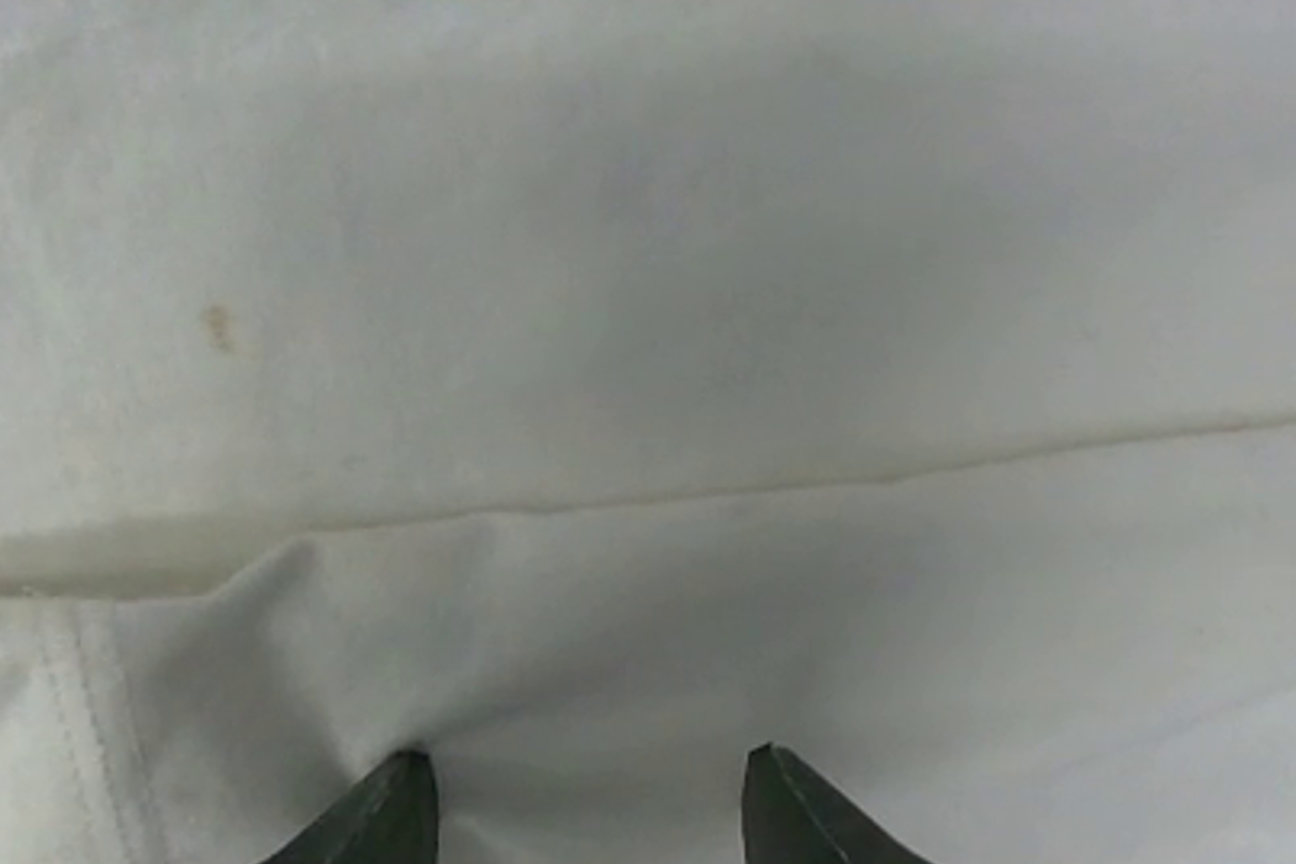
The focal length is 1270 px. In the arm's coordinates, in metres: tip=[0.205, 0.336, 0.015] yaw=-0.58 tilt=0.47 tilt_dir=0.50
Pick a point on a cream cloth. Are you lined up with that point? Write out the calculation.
Cream cloth: pixel (678, 211)
Where the gripper would land: (578, 774)
Offset right in the picture ≈ 0.011 m
Offset up in the picture ≈ 0.063 m
Picture right, in the arm's axes = (cos(yaw), sin(yaw)) = (cos(-0.58), sin(-0.58)) = (0.836, -0.548)
Picture up, in the arm's axes = (-sin(yaw), cos(yaw)) = (0.548, 0.836)
Move = offset right × picture right + offset up × picture up = 0.011 × (0.836, -0.548) + 0.063 × (0.548, 0.836) = (0.044, 0.047) m
Goal = tip + move = (0.205, 0.336) + (0.044, 0.047) = (0.249, 0.383) m
Distance to move = √(0.044² + 0.047²) = 0.064 m
Lined up (within 0.02 m)? 0.064 ≥ 0.02, so no
